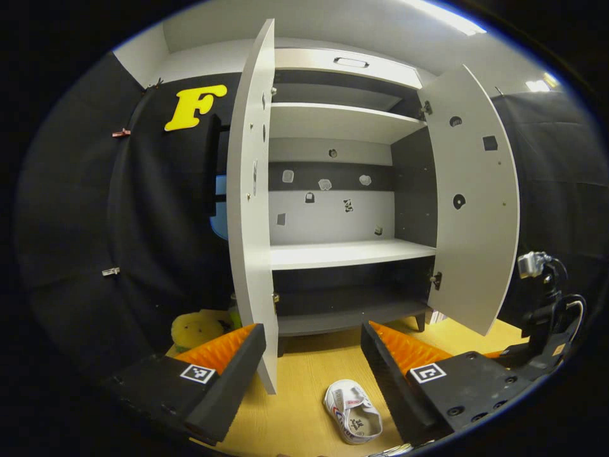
Next: pixel (419, 169) or pixel (353, 361), which is closer to the camera?
(a) pixel (419, 169) (b) pixel (353, 361)
Answer: (b)
Next: pixel (474, 273) or pixel (396, 148), which is closer to the camera?
(a) pixel (396, 148) (b) pixel (474, 273)
Answer: (b)
Next: pixel (419, 165) or pixel (221, 274), which is closer to the camera?
(a) pixel (221, 274) (b) pixel (419, 165)
Answer: (b)
